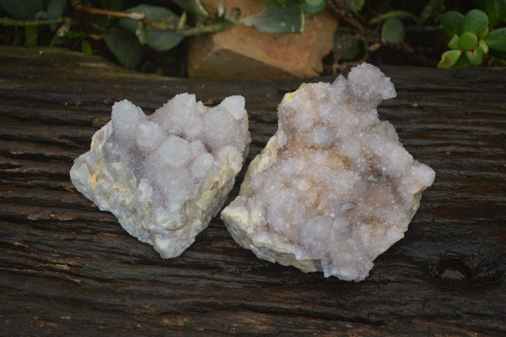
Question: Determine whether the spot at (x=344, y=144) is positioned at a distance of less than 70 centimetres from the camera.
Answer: yep

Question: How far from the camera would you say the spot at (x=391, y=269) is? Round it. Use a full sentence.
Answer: The spot at (x=391, y=269) is at a depth of 50 centimetres.

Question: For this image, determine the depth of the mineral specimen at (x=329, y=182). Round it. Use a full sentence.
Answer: In camera coordinates, the mineral specimen at (x=329, y=182) has a depth of 48 centimetres.

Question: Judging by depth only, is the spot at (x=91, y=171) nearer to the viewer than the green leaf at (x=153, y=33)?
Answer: yep

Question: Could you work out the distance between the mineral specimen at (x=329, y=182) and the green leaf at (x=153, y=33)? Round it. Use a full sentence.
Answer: From the mineral specimen at (x=329, y=182) to the green leaf at (x=153, y=33) it is 20 centimetres.

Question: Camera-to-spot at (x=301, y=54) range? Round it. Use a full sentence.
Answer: The camera is separated from the spot at (x=301, y=54) by 62 centimetres.

